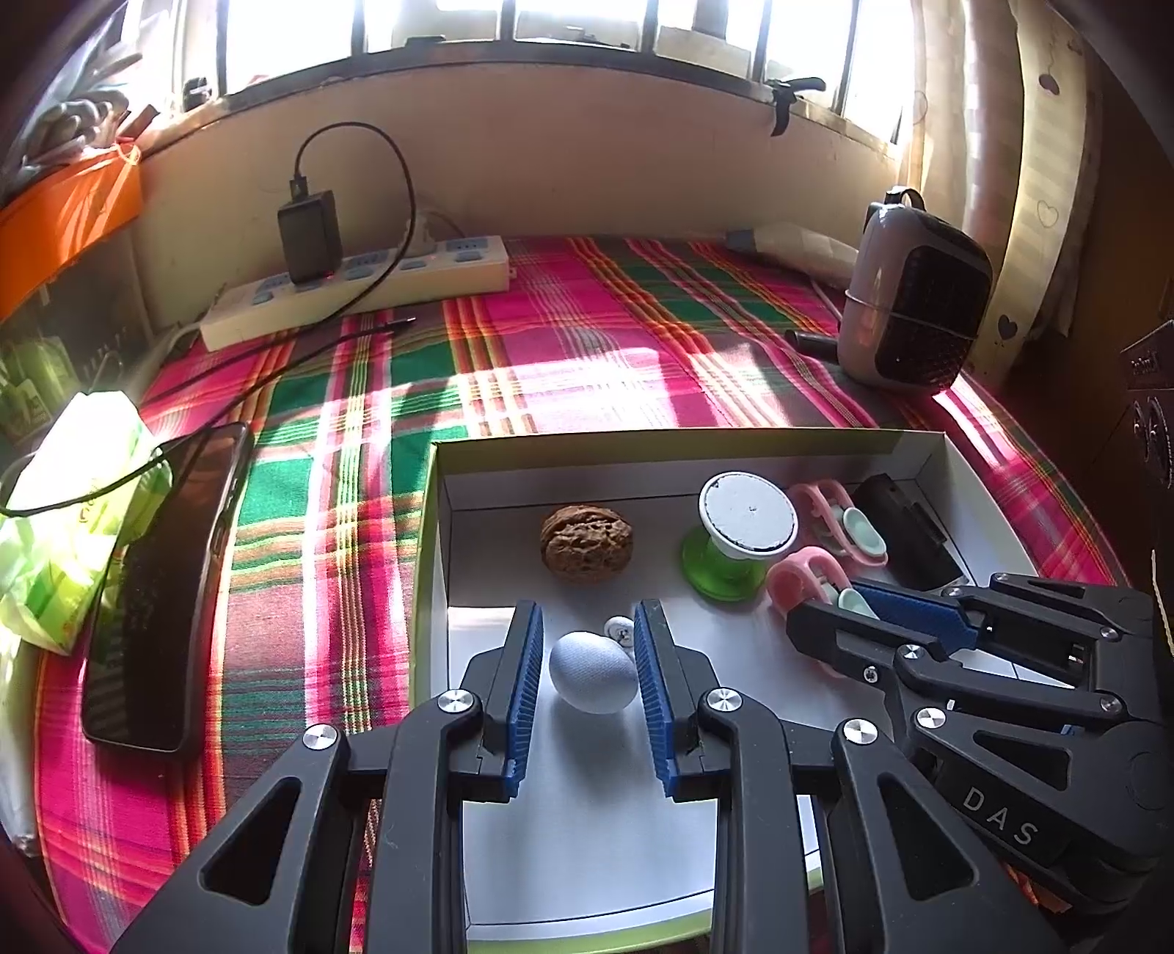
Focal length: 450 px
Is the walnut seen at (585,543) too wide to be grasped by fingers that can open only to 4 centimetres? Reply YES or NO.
NO

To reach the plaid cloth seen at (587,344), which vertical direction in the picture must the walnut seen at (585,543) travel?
up

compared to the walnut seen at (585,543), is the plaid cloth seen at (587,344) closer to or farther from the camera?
farther

